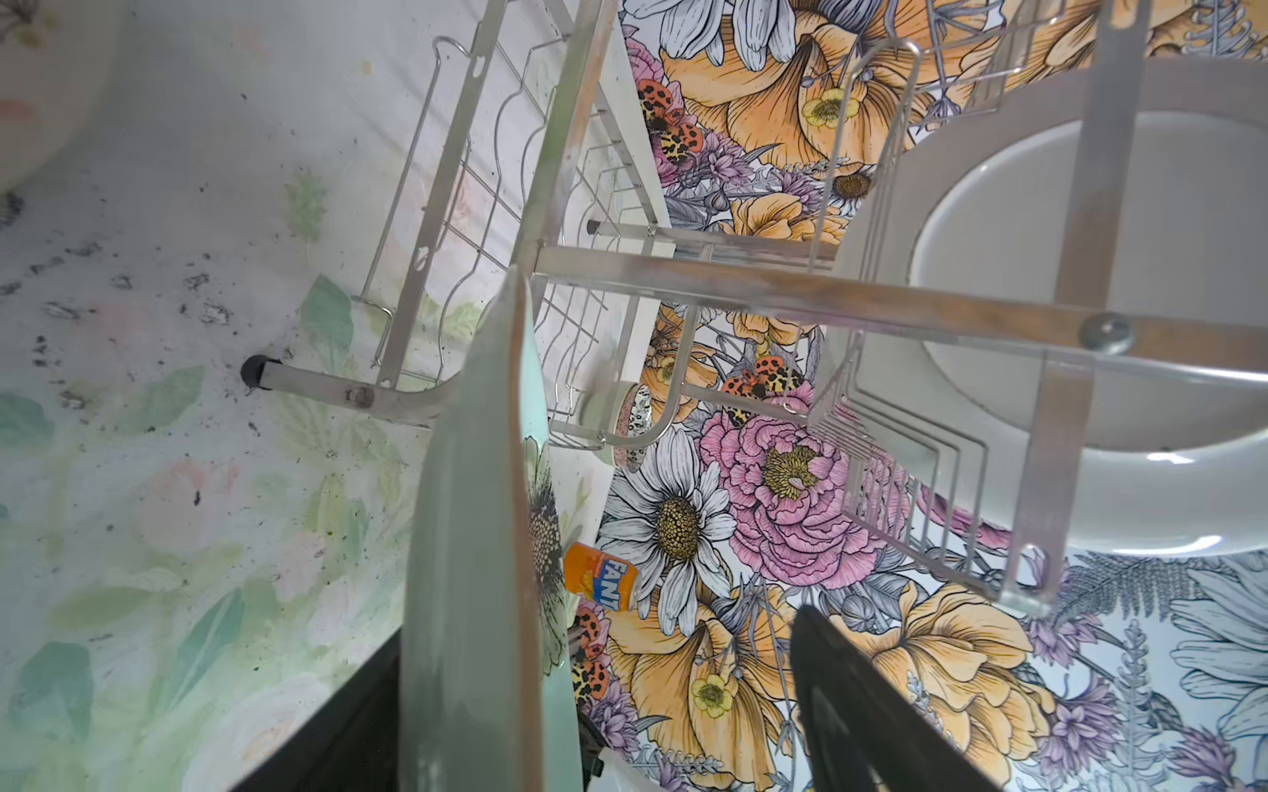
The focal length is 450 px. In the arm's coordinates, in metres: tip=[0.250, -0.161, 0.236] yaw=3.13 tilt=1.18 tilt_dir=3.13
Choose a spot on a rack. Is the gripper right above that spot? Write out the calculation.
Rack: at (623, 262)
Going straight down, the gripper lands at: (62, 415)
Offset right in the image ≈ 0.095 m
Offset up in the image ≈ 0.051 m
Image right, in the arm's axes = (cos(yaw), sin(yaw)) = (cos(3.13), sin(3.13)) = (-1.000, 0.012)
Image up, in the arm's axes = (-sin(yaw), cos(yaw)) = (-0.012, -1.000)
Move = offset right × image right + offset up × image up = 0.095 × (-1.000, 0.012) + 0.051 × (-0.012, -1.000) = (-0.096, -0.050) m
New position = tip + move = (0.250, -0.161) + (-0.096, -0.050) = (0.154, -0.211) m
Distance to move = √((-0.096)² + (-0.050)²) = 0.108 m
Lined up (within 0.02 m)? 0.108 ≥ 0.02, so no
